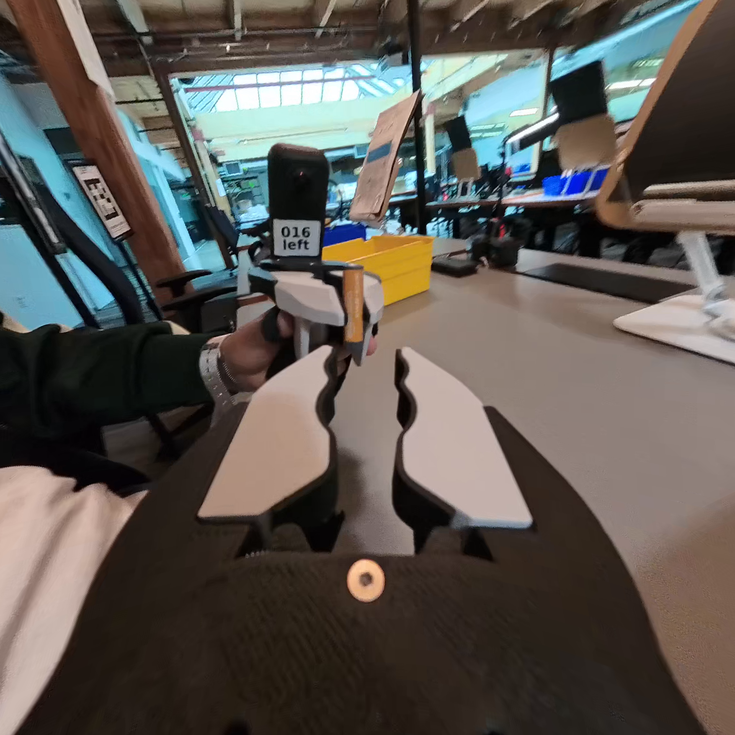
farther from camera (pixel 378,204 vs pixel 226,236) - Pixel 226,236.
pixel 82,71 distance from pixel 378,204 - 52.9 inches.
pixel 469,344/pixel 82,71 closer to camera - Pixel 469,344.
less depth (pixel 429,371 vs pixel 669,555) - Pixel 429,371.
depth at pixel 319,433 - 3.3 inches.
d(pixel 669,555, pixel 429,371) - 7.4 inches.
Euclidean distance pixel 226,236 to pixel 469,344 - 89.6 inches.
